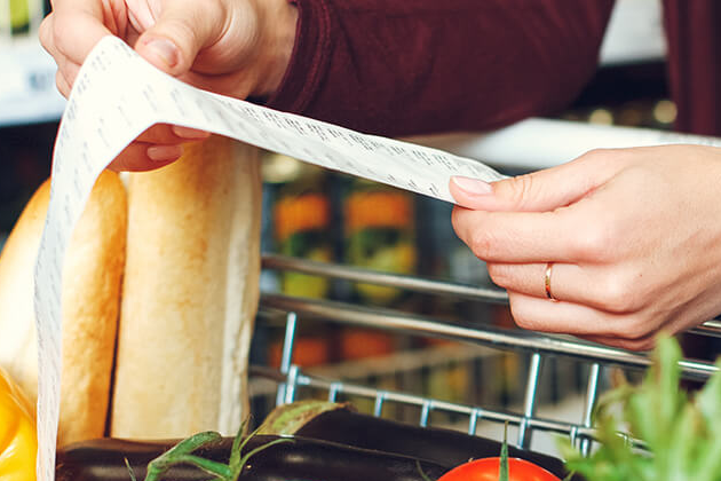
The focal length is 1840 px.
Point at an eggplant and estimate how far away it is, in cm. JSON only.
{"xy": [259, 474], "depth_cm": 75.3}
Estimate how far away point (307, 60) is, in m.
0.810
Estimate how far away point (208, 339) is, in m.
0.861
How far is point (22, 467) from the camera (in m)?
0.756
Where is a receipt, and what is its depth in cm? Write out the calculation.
Position in the image: (174, 102)
Endpoints: (33, 283), (298, 116)
Size in pixels = sqrt((298 - 33)**2 + (283 - 116)**2) = 313 px
Real size ~ 11.0 cm
Depth = focal length * real size / size in pixels = 1840 * 11.0 / 313 = 64.7 cm
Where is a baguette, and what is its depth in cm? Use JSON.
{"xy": [189, 266], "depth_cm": 84.5}
